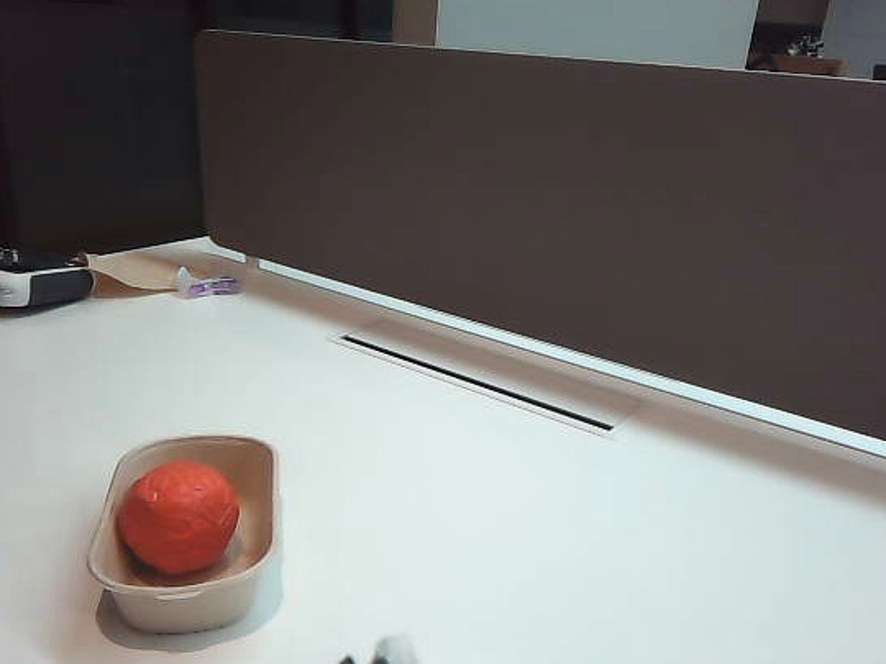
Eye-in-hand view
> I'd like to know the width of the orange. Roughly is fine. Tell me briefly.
roughly 7 cm
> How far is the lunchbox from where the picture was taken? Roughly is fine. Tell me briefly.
It's roughly 55 cm from the lens.
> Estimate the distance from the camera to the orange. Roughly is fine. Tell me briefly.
48 cm or so.
